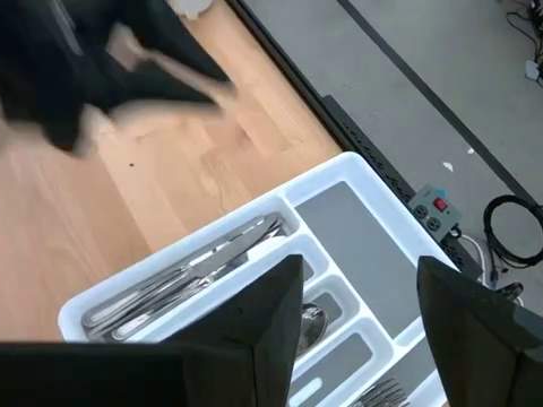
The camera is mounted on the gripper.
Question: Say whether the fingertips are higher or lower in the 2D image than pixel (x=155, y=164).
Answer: lower

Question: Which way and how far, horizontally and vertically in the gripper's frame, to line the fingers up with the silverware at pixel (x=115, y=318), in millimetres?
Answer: 233 millimetres to the left, 189 millimetres down

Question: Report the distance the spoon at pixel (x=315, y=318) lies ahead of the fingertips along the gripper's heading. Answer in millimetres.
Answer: 241 millimetres

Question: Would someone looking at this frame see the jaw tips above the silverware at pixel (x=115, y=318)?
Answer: yes

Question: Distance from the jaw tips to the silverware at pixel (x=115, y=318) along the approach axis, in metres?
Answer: 0.220 metres

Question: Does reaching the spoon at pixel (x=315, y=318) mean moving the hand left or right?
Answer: left

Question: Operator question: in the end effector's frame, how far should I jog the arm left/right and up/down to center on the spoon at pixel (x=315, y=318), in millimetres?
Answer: 25 millimetres to the left, 203 millimetres down

